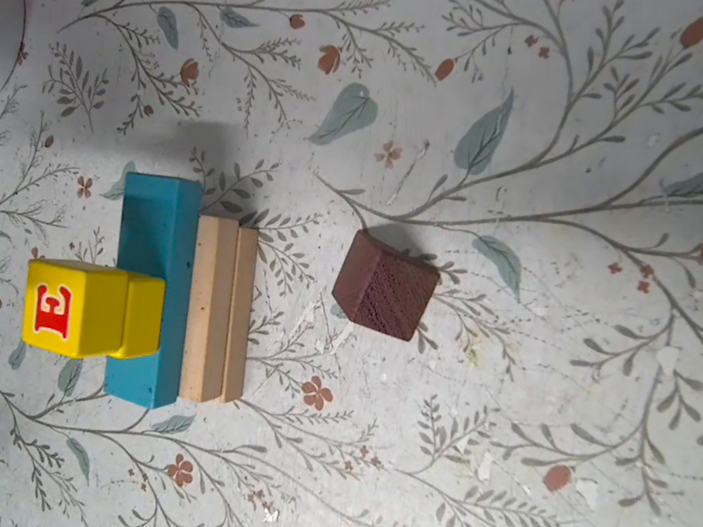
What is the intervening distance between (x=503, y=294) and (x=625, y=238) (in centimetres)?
4.6

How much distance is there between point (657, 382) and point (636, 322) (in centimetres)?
2.0

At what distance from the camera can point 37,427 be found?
1.013 feet

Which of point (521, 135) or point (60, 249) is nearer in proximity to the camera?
point (521, 135)

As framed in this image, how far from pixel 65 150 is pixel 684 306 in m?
0.309

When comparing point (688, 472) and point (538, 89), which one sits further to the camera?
point (538, 89)

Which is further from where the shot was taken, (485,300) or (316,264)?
(316,264)

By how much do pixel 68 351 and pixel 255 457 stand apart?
0.101 metres

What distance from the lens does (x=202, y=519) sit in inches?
10.20

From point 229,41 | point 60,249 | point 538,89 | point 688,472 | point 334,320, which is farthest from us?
point 60,249

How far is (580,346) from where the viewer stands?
192 millimetres

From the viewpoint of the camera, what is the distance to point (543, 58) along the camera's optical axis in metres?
0.201

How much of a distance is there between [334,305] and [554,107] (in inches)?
4.49

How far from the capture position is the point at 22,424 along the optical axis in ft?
1.031

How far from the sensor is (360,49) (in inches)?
9.10

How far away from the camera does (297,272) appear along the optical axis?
9.48 inches

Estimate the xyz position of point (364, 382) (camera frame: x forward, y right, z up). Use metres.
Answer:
(0.226, 0.005, -0.048)

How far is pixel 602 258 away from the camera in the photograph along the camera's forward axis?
0.624 feet

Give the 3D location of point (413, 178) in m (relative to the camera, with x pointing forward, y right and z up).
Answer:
(0.220, 0.025, 0.032)

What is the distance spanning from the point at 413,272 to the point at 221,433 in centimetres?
12.3

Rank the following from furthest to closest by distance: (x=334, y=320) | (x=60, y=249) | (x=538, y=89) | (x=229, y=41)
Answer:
(x=60, y=249), (x=229, y=41), (x=334, y=320), (x=538, y=89)

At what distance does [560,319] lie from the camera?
19.5 centimetres

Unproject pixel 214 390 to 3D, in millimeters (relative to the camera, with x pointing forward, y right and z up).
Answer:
(232, -60, -53)
